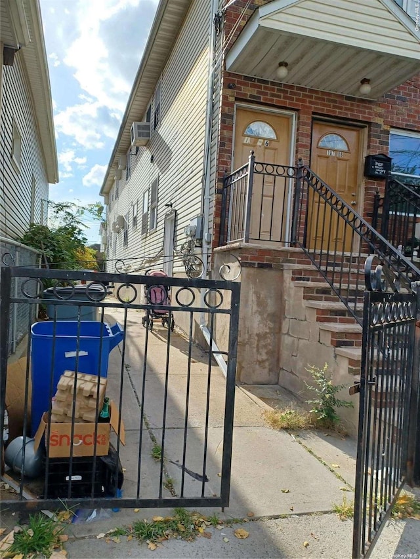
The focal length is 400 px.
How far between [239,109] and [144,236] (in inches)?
266

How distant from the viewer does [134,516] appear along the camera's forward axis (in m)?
2.27

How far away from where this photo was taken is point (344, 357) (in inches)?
154

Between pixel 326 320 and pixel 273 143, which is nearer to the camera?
pixel 326 320

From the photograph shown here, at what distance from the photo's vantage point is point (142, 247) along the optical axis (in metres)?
12.8

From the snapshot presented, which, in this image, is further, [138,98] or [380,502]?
[138,98]

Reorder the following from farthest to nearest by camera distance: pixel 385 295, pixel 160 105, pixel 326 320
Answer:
pixel 160 105 > pixel 326 320 > pixel 385 295

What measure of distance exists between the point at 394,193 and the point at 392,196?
0.09 metres

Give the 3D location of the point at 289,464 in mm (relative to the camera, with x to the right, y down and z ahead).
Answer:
(593, 1377, 3006)

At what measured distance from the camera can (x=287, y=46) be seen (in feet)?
18.2

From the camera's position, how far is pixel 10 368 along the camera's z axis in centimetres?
323

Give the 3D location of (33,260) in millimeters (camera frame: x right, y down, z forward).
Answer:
(-3243, -350, 7434)

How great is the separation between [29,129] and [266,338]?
8.37 metres

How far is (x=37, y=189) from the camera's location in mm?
12836

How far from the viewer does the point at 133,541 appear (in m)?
2.05

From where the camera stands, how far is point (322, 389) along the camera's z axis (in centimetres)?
388

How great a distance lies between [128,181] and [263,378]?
13107 millimetres

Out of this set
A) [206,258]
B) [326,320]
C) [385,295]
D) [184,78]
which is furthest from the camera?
[184,78]

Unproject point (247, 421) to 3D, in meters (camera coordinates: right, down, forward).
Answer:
(0.35, 1.34, 3.81)

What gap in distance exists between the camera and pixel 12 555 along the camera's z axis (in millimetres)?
1889

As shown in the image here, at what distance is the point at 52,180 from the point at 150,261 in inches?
392

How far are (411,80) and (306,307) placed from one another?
206 inches

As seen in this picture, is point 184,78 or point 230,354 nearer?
point 230,354
